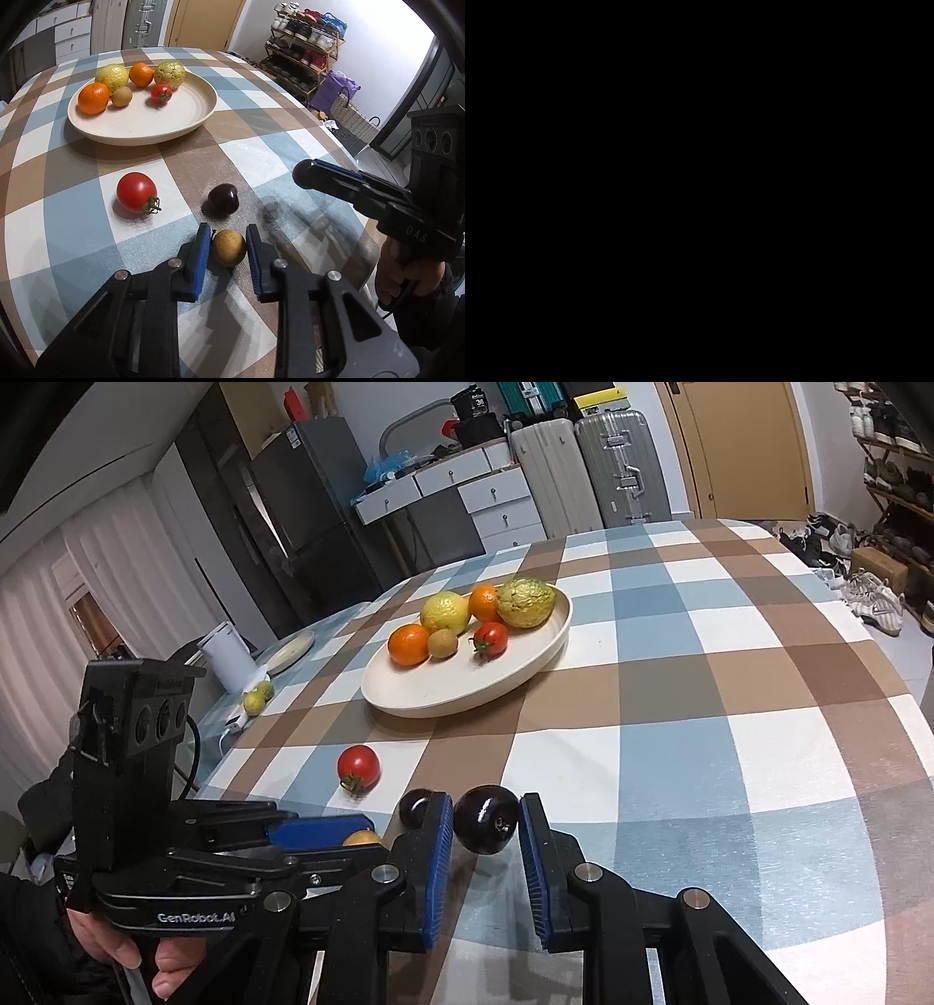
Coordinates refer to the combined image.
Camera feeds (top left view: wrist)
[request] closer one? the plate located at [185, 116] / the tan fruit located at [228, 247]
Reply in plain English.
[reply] The tan fruit, by the look of it.
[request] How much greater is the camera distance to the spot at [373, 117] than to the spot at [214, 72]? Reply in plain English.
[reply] 728 mm more distance.
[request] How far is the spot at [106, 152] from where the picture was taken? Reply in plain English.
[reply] About 165 mm.
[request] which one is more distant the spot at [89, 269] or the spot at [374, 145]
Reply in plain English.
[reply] I'd go with the spot at [374, 145].
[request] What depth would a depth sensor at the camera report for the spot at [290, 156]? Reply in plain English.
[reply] About 260 mm.
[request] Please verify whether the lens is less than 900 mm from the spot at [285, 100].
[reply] Yes
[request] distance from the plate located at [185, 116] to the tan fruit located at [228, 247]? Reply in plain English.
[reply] Looks like 193 mm.
